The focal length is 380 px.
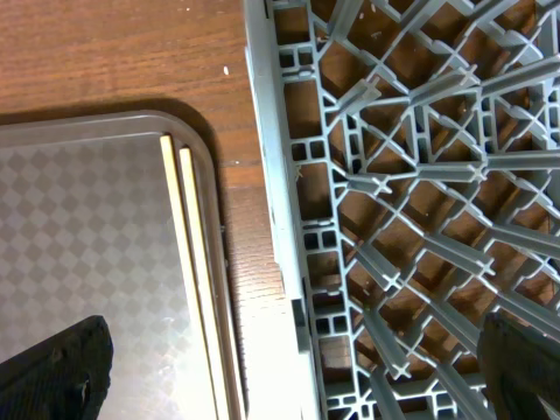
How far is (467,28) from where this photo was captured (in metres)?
0.266

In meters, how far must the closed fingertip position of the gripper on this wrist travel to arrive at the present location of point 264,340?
0.227

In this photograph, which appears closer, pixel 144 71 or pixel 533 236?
pixel 533 236

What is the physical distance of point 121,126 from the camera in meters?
0.286

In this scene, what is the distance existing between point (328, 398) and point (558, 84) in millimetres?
291

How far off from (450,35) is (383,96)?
0.068 metres

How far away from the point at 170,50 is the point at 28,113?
0.120 meters

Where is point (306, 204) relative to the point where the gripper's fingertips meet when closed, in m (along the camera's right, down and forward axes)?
(0.019, -0.038, 0.192)

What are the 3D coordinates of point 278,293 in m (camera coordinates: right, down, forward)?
(-0.001, 0.067, 0.305)

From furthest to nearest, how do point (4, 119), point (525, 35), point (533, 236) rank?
point (4, 119) → point (525, 35) → point (533, 236)

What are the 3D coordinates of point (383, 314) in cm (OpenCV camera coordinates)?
(8.3, 8.4, 30.3)

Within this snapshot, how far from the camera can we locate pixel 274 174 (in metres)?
0.193

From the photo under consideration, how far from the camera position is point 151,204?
0.295 metres

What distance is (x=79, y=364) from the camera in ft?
0.271

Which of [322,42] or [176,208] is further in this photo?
[176,208]

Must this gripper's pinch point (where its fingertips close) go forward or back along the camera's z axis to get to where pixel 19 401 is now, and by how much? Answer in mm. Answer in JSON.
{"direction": "back", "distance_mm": 29}

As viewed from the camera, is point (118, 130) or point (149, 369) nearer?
point (118, 130)

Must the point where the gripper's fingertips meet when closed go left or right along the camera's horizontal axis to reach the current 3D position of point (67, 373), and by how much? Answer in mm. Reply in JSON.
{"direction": "left", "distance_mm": 45}

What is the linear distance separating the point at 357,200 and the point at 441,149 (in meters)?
0.071

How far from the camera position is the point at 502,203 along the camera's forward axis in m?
0.294

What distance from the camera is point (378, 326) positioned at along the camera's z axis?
263 mm

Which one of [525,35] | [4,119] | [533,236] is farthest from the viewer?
[4,119]

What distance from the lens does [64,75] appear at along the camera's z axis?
0.941ft

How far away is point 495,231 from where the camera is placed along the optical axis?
28.0 cm

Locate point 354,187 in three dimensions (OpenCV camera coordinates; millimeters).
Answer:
(54, -16, 274)

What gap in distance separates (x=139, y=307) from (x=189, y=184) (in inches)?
4.24

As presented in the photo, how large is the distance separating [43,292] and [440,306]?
311 mm
